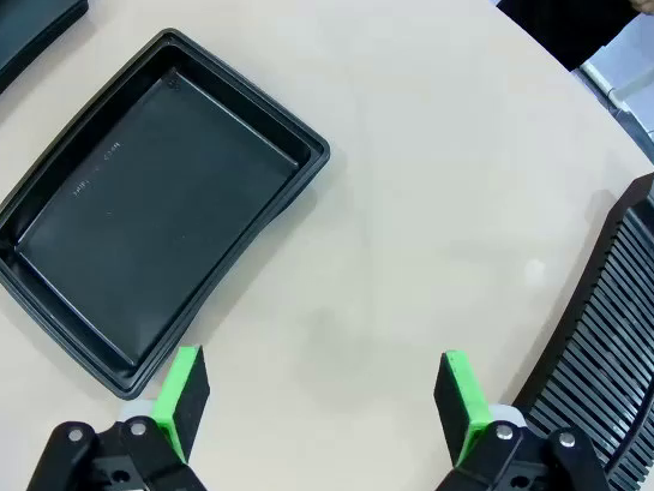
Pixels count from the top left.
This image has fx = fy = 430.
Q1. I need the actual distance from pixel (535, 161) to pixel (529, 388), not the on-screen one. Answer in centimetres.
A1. Just about 17.4 centimetres.

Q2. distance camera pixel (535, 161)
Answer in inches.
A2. Close to 12.2 inches.

